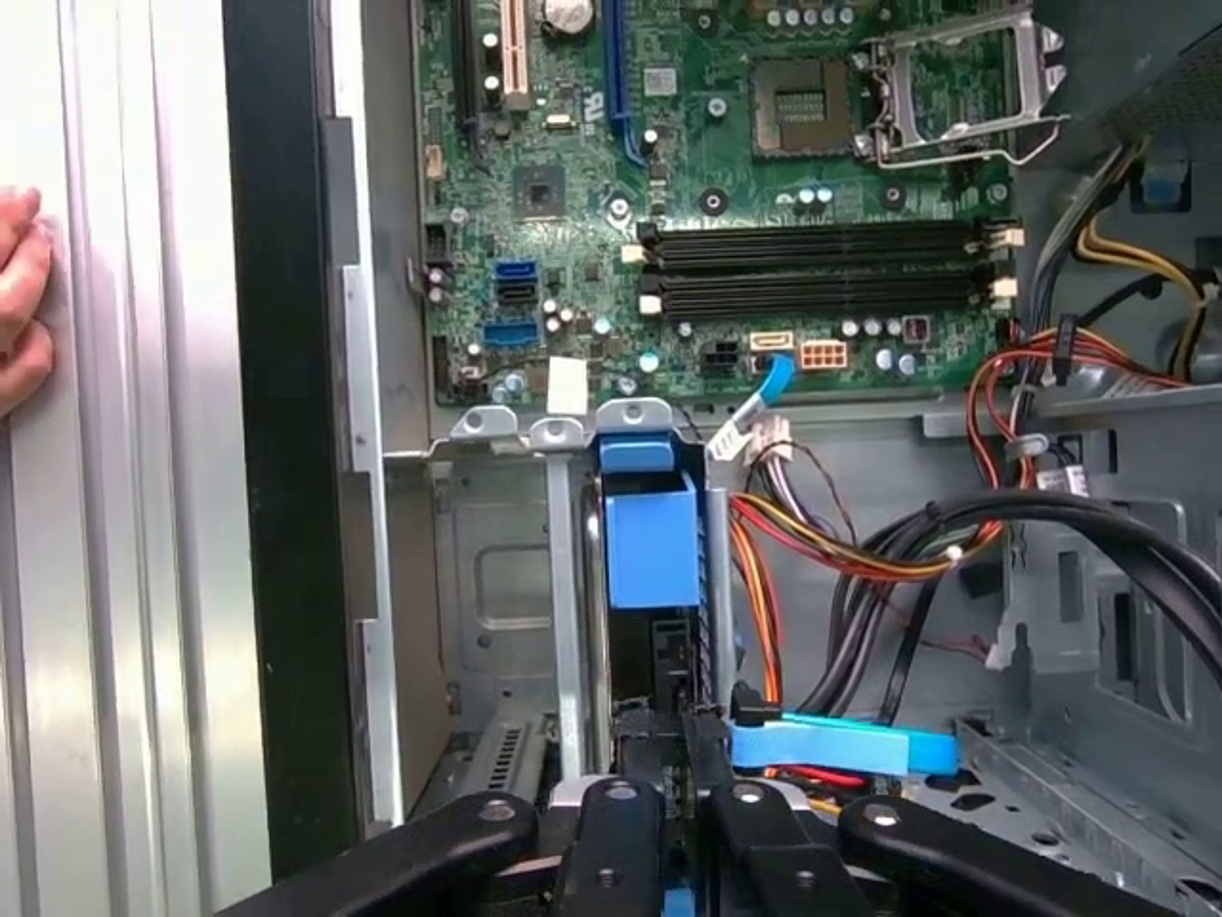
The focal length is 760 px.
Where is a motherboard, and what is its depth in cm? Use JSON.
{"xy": [659, 201], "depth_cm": 31.4}
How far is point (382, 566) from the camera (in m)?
0.165
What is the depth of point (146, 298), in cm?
33.1
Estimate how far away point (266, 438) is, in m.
0.157
